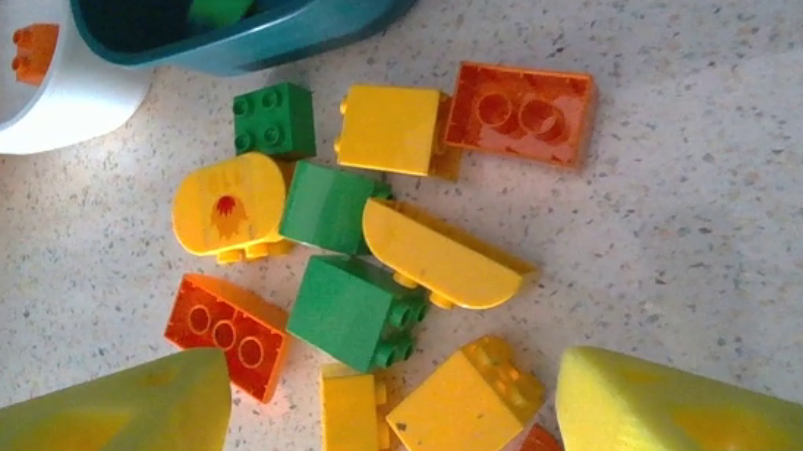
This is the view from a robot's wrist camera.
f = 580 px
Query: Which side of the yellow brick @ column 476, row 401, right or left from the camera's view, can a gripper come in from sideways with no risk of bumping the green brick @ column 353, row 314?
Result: Right.
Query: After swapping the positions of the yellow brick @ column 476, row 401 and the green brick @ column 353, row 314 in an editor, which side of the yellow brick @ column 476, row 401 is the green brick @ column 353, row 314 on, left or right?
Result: Right.
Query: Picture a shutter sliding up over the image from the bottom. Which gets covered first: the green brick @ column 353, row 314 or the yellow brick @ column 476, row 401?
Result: The yellow brick.
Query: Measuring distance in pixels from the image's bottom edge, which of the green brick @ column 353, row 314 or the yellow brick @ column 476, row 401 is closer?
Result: The yellow brick.
